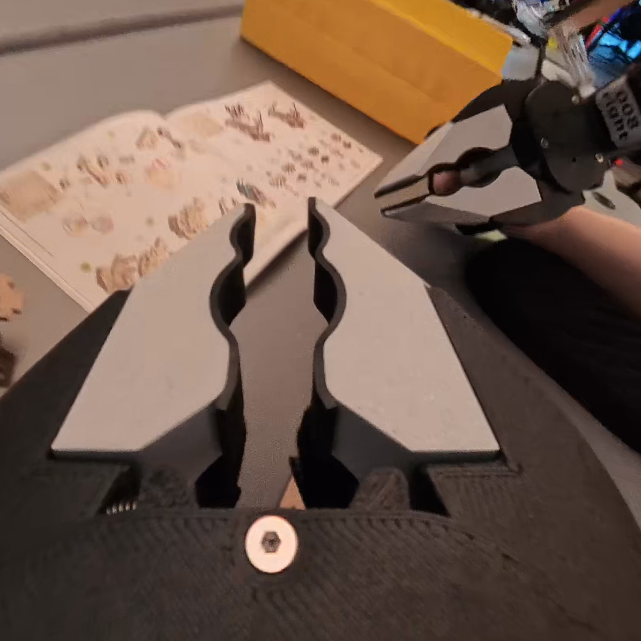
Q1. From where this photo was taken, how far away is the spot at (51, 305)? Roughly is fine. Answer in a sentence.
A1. The camera is separated from the spot at (51, 305) by 19 cm.

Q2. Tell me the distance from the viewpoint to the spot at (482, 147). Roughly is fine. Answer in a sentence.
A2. The z-distance from the camera to the spot at (482, 147) is 26 cm.

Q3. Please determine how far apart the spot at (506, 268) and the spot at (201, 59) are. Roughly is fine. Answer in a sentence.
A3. The spot at (506, 268) and the spot at (201, 59) are 33 cm apart.

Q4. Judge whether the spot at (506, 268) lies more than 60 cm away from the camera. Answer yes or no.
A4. no

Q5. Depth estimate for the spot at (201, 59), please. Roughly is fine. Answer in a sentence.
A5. In camera coordinates, the spot at (201, 59) has a depth of 37 cm.

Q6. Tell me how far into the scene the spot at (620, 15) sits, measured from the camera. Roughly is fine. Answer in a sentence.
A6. From the lens, the spot at (620, 15) is about 447 cm away.

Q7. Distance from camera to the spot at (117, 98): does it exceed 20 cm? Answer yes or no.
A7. yes

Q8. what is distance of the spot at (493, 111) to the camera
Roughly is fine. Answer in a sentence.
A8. By my estimate, the spot at (493, 111) is 26 cm from the camera.

